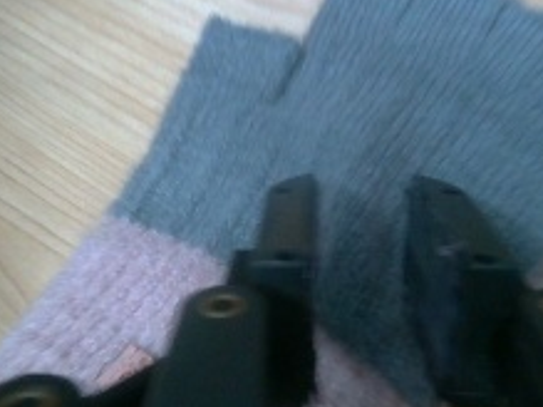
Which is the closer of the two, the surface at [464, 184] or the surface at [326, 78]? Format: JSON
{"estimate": "surface at [464, 184]"}
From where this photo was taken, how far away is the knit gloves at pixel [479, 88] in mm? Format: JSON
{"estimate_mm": 113}
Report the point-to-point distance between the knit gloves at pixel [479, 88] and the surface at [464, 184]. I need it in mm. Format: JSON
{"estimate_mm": 24}
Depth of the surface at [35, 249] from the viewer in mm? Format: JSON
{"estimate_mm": 167}
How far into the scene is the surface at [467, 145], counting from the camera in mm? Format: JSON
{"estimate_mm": 107}
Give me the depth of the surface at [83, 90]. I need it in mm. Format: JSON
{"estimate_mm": 184}
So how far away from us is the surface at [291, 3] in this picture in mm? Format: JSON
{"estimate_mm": 176}
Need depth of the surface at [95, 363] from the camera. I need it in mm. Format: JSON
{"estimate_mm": 107}
